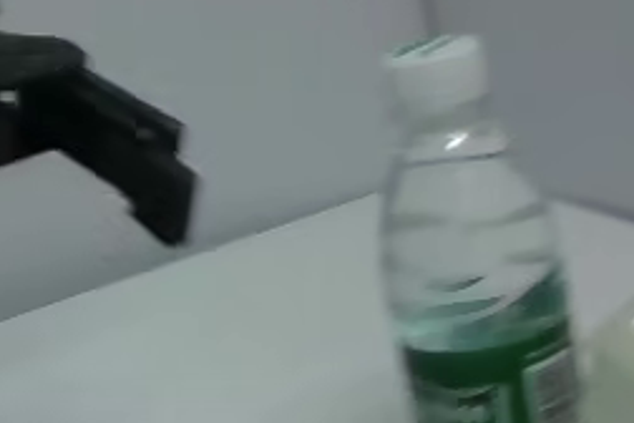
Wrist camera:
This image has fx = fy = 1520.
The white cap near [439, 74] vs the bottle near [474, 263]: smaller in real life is the white cap.
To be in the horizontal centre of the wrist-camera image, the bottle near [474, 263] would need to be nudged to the left.
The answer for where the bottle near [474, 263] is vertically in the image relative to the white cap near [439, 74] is down.
